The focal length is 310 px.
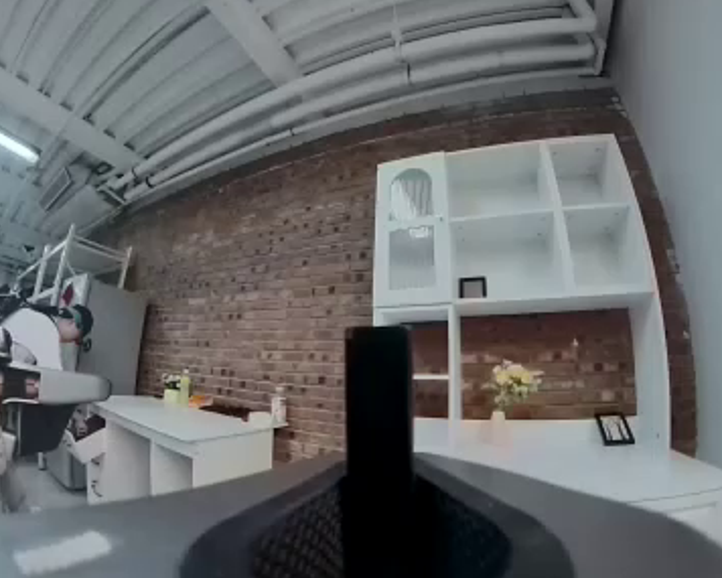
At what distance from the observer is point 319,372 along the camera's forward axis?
4.918ft

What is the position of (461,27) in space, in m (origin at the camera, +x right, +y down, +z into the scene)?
(0.543, -1.496, 1.379)

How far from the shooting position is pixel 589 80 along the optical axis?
4.293 feet

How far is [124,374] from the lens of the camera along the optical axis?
200.6 centimetres

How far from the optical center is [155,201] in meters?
2.75

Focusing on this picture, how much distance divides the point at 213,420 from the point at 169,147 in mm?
1999

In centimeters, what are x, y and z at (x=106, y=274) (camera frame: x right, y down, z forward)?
(-270.6, -16.4, 276.3)

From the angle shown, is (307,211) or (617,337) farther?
(307,211)

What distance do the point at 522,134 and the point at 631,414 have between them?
4.710 ft

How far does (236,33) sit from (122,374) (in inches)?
95.82

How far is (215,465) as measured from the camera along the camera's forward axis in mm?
1029

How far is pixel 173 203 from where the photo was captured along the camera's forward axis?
8.396 ft

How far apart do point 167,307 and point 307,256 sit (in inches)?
52.04

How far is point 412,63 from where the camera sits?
1.44 metres

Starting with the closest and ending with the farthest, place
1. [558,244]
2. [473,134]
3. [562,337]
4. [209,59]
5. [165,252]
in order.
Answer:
[558,244] < [562,337] < [473,134] < [209,59] < [165,252]

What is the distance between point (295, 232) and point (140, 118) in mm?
1912

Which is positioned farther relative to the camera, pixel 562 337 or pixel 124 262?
pixel 124 262

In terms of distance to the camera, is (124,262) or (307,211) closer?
(307,211)

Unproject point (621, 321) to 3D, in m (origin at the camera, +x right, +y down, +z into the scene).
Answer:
(1.062, 0.128, 1.000)

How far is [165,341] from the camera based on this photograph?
2084 millimetres

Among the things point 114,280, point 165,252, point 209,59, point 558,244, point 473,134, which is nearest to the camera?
point 558,244

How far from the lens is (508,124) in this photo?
57.29 inches

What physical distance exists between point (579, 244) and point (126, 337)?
295.9 cm
